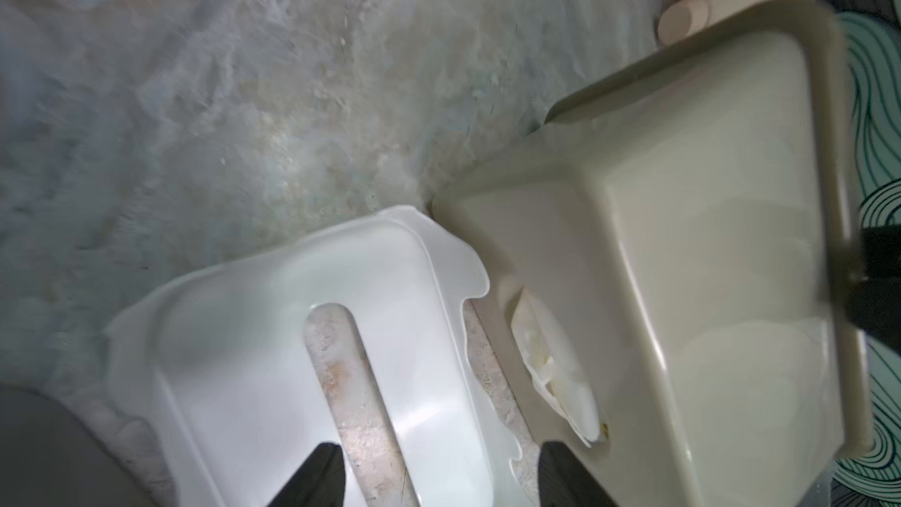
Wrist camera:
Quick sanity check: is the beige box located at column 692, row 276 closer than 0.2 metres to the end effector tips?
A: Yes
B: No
A
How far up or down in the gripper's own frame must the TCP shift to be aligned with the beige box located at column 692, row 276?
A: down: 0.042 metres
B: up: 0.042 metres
B
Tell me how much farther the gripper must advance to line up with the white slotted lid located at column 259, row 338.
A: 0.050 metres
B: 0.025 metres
A
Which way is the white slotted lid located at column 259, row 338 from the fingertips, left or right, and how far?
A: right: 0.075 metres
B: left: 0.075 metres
B
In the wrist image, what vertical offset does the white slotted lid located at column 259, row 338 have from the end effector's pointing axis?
up: 0.002 metres
